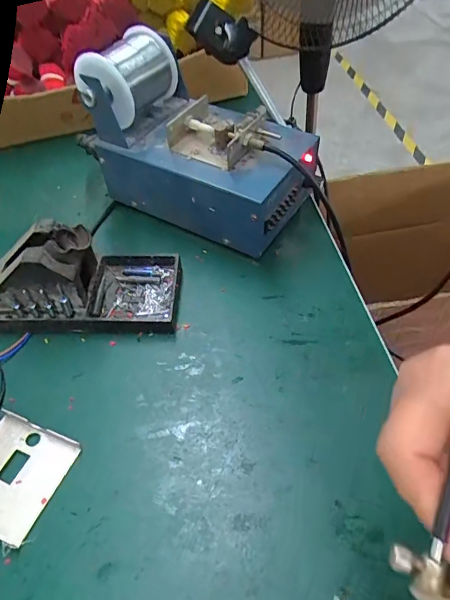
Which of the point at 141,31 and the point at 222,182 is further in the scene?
the point at 141,31

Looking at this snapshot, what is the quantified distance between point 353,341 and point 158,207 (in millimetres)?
229

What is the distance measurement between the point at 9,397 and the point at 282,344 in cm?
21.2

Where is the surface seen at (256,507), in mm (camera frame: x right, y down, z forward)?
(20, 130, 285)

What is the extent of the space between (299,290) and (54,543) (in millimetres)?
263

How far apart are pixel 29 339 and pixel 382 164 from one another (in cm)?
265.1

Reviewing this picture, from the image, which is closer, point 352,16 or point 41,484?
point 41,484

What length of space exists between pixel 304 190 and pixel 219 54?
0.157 metres

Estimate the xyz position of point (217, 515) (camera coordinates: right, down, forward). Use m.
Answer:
(-0.005, 0.135, 0.284)

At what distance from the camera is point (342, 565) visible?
0.263 m

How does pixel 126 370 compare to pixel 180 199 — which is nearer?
pixel 126 370

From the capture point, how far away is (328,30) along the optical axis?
958 millimetres

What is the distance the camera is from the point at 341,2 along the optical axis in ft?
2.861

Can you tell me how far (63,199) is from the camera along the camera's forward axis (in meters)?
0.512

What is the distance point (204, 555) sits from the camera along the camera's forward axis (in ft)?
0.886

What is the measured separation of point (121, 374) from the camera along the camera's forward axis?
0.351 m

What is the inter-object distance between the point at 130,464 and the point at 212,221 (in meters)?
0.222

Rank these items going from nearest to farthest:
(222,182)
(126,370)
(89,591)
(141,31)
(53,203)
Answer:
(89,591) → (126,370) → (222,182) → (141,31) → (53,203)

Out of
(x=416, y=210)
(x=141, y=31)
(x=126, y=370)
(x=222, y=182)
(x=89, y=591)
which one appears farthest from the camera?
(x=416, y=210)

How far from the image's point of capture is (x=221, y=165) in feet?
1.339

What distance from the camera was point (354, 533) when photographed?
0.273 metres

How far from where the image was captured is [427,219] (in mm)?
910

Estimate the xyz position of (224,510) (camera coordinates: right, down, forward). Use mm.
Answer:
(0, 132, 286)
